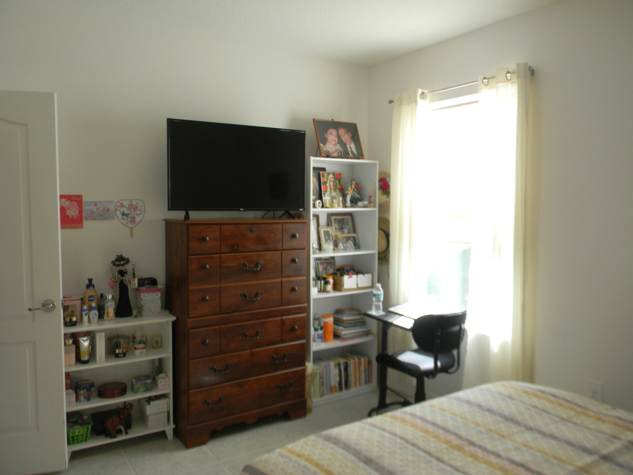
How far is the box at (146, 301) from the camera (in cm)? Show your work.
Edges: (148, 288), (148, 316)
True size ≈ 17.8 cm
Apparent size = 316 - 288 = 28 px
Focal length ≈ 510 px
Distance from the camera = focal length × true size / apparent size = 510 × 17.8 / 28 = 324.2 cm
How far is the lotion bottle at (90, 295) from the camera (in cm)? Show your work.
Edges: (91, 278), (90, 309)
True size ≈ 18.7 cm
Apparent size = √((91 - 90)² + (309 - 278)²) = 31 px
Distance from the camera = focal length × true size / apparent size = 510 × 18.7 / 31 = 307.6 cm
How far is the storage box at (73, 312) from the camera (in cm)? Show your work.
Edges: (71, 295), (73, 325)
True size ≈ 17.4 cm
Apparent size = √((73 - 71)² + (325 - 295)²) = 30 px
Distance from the camera = focal length × true size / apparent size = 510 × 17.4 / 30 = 295.8 cm
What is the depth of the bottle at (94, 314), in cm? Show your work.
Edges: (93, 304), (93, 323)
True size ≈ 11.2 cm
Apparent size = 323 - 304 = 19 px
Distance from the camera = focal length × true size / apparent size = 510 × 11.2 / 19 = 300.6 cm
